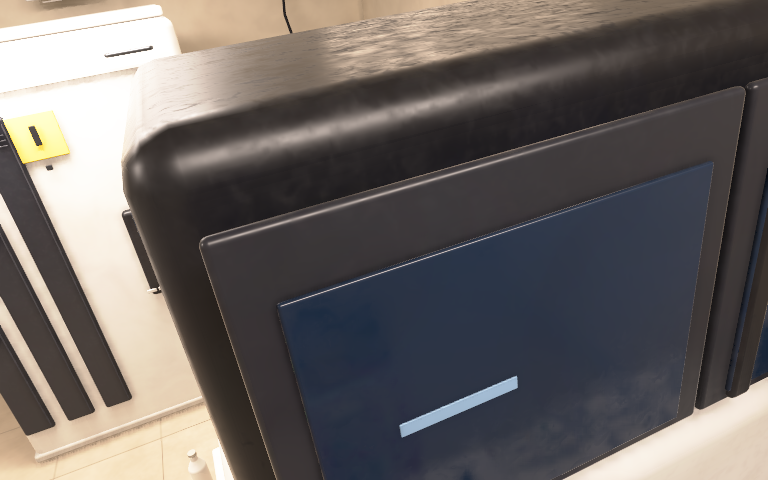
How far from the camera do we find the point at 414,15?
4.282 feet

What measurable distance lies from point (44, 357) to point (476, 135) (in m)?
3.102

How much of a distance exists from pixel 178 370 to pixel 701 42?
325.1 cm

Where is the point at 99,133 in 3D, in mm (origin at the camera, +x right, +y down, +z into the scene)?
(-1404, -525, 2671)

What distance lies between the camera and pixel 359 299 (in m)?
0.603

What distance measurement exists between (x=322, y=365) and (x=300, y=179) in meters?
0.215

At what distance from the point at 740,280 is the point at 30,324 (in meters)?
3.177

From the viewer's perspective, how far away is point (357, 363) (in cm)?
63.7

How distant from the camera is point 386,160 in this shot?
0.660 meters

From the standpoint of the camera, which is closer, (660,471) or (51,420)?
(660,471)

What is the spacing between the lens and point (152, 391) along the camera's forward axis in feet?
10.854

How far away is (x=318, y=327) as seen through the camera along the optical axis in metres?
0.597

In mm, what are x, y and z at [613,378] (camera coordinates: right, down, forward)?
(356, 215, 841)

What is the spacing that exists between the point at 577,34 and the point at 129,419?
3441 mm

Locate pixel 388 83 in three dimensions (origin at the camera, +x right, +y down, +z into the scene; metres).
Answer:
(0.006, -0.192, 0.663)

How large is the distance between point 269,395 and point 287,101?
1.117 ft

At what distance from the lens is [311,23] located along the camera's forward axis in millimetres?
5124

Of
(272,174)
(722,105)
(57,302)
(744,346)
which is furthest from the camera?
(57,302)

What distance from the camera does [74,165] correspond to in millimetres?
2682

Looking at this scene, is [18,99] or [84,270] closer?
[18,99]

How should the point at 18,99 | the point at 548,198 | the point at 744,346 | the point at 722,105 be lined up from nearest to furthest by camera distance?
the point at 548,198 → the point at 722,105 → the point at 744,346 → the point at 18,99

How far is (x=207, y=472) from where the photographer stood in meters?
2.768
